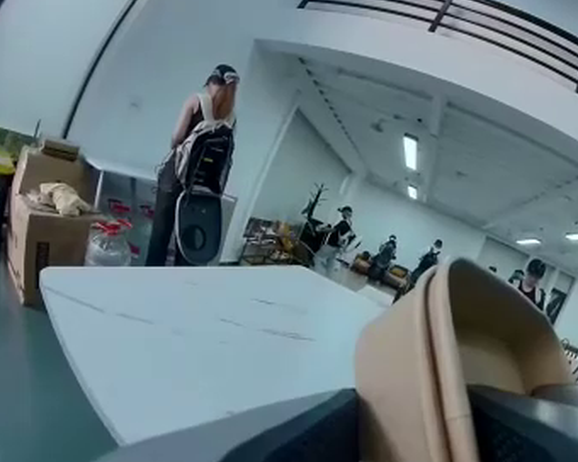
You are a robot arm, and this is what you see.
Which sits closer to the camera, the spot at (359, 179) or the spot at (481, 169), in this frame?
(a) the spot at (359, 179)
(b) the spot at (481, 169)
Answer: (b)
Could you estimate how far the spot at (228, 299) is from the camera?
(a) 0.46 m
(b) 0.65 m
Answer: (a)
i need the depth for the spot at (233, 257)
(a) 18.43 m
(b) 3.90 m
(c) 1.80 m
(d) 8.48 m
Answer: (b)
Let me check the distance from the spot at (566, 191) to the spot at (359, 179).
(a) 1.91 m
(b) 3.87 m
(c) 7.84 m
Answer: (b)
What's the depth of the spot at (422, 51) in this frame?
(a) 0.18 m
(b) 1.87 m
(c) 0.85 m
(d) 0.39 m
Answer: (b)
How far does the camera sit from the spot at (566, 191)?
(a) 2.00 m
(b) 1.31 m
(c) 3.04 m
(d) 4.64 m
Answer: (a)
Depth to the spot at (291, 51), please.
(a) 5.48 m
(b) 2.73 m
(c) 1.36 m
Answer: (b)
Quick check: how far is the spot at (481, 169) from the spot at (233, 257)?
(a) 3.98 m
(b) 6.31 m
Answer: (a)
